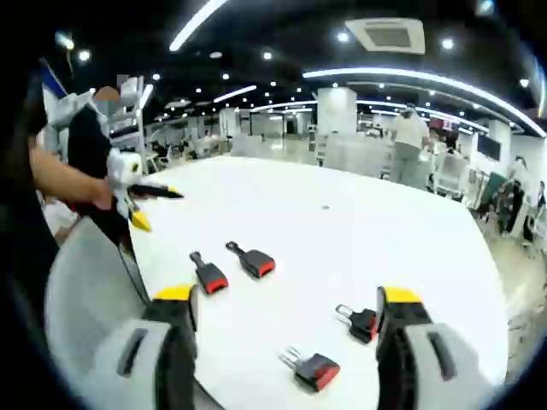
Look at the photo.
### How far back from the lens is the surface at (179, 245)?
29.1 cm

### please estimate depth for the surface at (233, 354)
15.0 cm

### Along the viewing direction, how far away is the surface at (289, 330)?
18.4 cm

